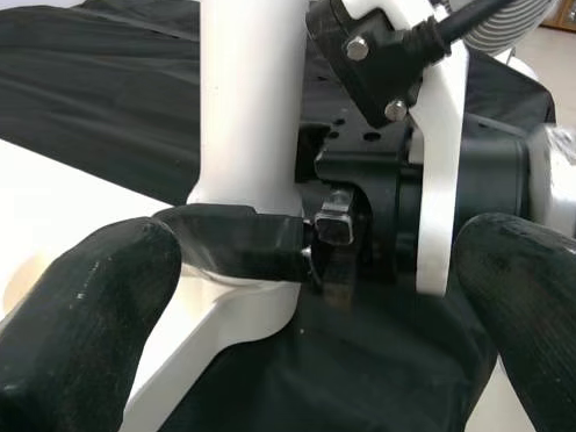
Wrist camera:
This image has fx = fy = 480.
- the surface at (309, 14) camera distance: 0.122 m
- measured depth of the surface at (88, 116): 0.349 m
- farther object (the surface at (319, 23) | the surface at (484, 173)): the surface at (484, 173)
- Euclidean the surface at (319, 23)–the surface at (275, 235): 0.059 m
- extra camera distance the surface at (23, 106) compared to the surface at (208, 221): 0.211 m
